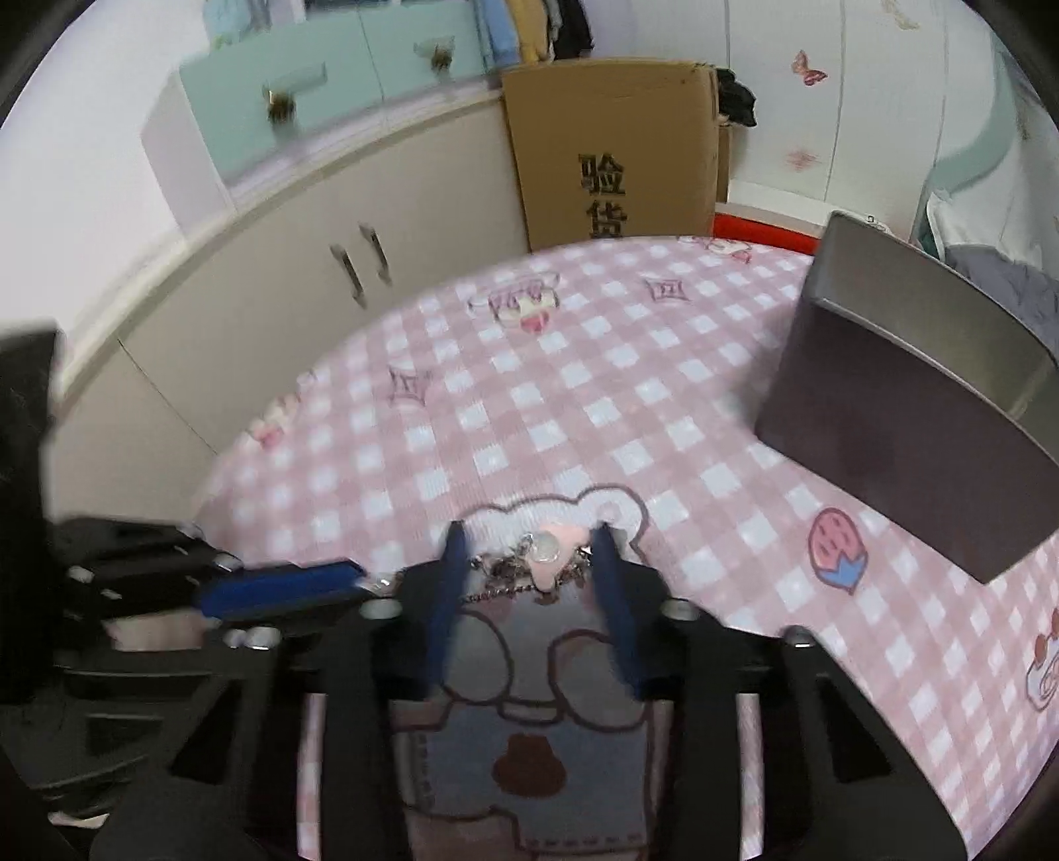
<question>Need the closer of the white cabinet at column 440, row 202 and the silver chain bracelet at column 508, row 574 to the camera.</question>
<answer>silver chain bracelet</answer>
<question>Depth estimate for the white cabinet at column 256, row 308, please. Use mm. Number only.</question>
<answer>463</answer>
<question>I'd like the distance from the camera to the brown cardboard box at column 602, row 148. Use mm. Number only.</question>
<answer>698</answer>
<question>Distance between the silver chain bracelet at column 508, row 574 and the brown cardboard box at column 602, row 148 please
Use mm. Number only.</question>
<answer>872</answer>
